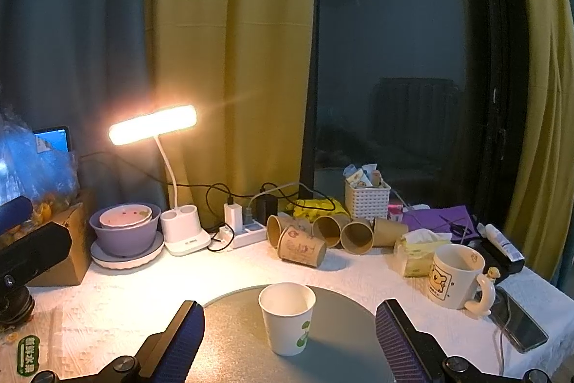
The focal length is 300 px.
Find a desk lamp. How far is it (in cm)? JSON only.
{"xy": [184, 235], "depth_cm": 65.7}
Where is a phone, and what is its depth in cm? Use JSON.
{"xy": [525, 334], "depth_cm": 35.1}
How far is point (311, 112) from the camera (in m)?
0.704
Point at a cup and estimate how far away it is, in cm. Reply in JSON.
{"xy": [287, 306], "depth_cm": 40.2}
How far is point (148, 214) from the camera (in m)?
0.613
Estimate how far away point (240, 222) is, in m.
0.679
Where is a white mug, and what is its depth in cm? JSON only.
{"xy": [457, 275], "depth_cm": 42.8}
